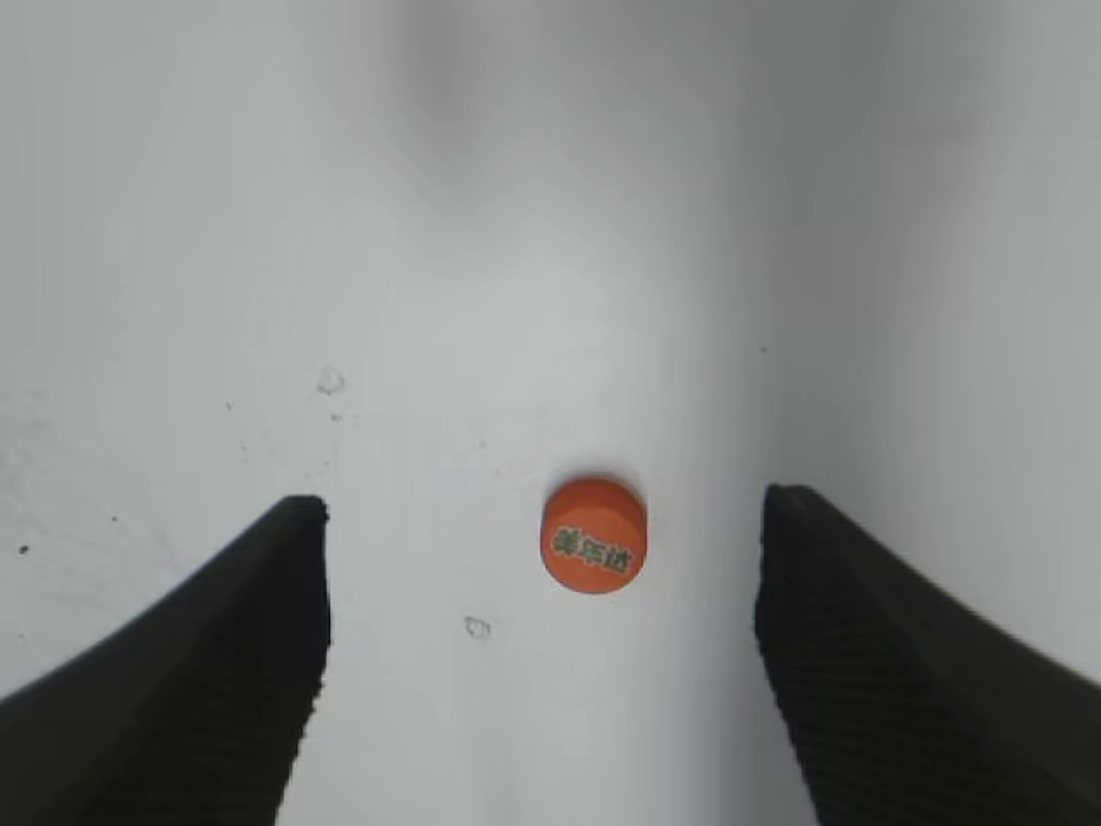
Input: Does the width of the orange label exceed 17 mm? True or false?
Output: True.
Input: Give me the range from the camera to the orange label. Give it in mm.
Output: 222 mm.
